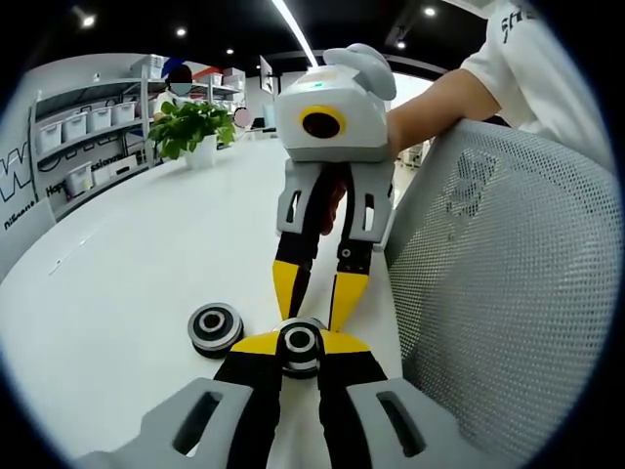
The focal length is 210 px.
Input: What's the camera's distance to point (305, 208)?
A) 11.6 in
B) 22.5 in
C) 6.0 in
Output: C)
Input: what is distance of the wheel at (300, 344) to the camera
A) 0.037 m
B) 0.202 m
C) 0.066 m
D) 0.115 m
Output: D)
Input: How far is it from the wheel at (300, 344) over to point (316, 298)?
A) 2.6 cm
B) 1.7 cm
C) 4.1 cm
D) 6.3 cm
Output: D)
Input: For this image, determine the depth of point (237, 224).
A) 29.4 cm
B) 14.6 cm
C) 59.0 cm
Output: A)
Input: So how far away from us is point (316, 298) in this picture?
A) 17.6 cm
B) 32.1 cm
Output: A)
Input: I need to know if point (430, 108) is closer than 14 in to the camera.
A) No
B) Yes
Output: B)
